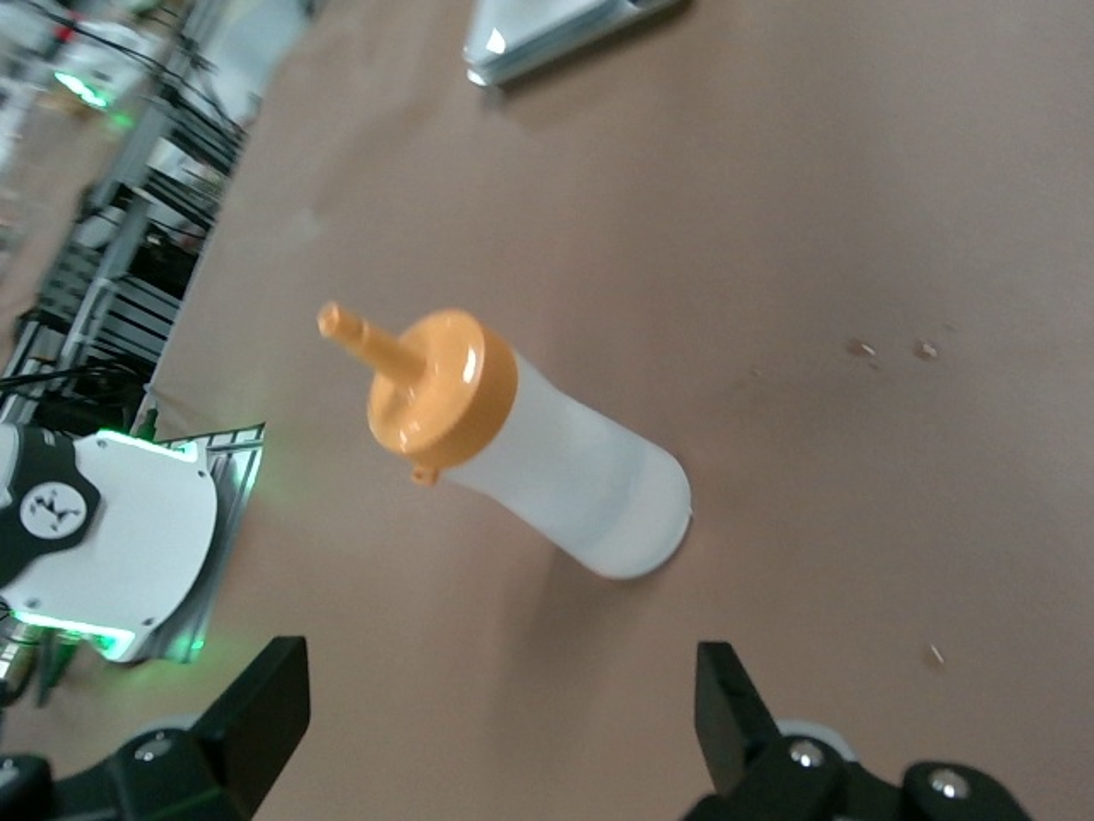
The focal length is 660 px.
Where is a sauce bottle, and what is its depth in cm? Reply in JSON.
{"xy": [551, 457], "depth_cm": 22.9}
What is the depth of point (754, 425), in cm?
32.2
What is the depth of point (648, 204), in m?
0.421
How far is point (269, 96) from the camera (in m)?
0.907
